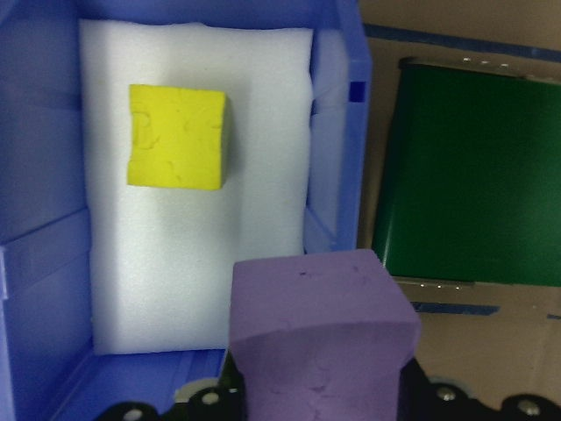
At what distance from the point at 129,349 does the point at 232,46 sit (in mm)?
251

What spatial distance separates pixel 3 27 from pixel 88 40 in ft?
0.27

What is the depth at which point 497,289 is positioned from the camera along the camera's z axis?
383 mm

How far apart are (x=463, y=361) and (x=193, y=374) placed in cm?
26.0

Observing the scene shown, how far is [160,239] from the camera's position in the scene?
31.3 centimetres

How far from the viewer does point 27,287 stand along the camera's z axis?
0.784ft

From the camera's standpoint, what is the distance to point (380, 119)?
340 mm

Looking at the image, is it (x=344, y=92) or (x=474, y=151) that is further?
(x=474, y=151)

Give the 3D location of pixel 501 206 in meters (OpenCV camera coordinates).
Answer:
(0.158, -0.003, 0.294)

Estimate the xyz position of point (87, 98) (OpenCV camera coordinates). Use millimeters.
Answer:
(-142, -81, 293)

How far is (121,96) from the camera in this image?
0.29 m

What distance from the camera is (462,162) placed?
0.29m

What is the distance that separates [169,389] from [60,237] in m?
0.13

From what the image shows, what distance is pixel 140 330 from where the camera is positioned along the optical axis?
1.071 ft

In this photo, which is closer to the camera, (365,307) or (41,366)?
(365,307)

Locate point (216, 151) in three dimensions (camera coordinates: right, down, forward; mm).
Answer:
(-42, -37, 255)

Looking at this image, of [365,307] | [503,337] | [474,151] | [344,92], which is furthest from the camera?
[503,337]

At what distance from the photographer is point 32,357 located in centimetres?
24.8

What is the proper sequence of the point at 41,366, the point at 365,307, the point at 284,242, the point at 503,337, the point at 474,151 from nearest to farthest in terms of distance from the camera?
the point at 365,307 < the point at 41,366 < the point at 474,151 < the point at 284,242 < the point at 503,337

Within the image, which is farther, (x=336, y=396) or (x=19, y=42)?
(x=19, y=42)

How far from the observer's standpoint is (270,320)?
0.12 metres

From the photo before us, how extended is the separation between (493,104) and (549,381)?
0.993 ft

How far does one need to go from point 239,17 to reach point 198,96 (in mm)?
85
